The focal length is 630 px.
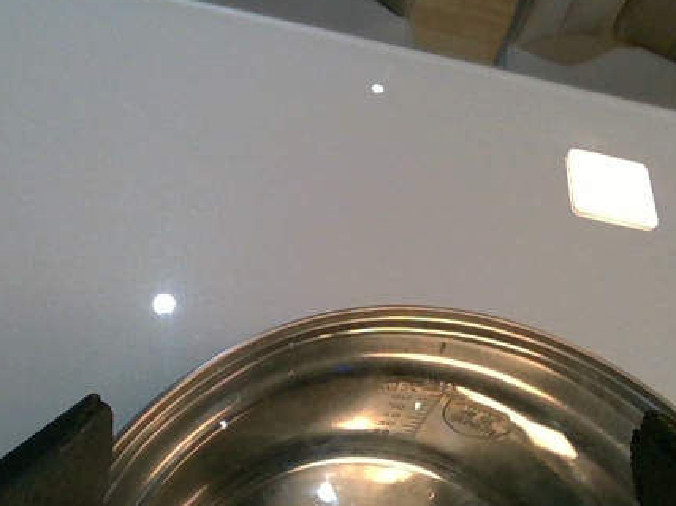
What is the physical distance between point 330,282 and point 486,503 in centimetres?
19.2

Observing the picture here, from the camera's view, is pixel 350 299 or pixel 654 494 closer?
pixel 654 494

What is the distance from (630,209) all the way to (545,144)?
3.43 inches

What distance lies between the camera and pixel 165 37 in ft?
1.819

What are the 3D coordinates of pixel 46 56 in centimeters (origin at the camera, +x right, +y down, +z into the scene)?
(-23.9, -16.1, 51.6)

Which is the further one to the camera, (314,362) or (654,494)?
(314,362)

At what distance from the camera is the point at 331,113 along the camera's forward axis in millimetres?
525

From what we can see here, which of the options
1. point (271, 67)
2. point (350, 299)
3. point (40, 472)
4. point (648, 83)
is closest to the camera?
point (40, 472)

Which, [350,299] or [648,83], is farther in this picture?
[648,83]

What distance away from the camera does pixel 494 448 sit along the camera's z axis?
24.8 cm

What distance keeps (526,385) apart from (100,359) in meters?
0.241

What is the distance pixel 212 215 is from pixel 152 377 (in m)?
0.129

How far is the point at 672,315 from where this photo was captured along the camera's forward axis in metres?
0.450

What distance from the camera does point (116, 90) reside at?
0.502 m

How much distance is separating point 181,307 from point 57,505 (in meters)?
0.315

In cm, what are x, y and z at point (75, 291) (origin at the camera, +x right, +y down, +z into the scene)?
(-16.2, 2.4, 38.2)

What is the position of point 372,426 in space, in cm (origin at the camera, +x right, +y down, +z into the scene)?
(1.4, 6.8, 24.6)

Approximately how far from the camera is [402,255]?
0.443m

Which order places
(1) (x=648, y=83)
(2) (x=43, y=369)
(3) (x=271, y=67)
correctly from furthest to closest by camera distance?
1. (1) (x=648, y=83)
2. (3) (x=271, y=67)
3. (2) (x=43, y=369)

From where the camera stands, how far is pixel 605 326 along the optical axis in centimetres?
43.4

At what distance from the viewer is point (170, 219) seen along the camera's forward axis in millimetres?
431

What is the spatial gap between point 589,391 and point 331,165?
0.300 meters

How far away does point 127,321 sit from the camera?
1.230 feet
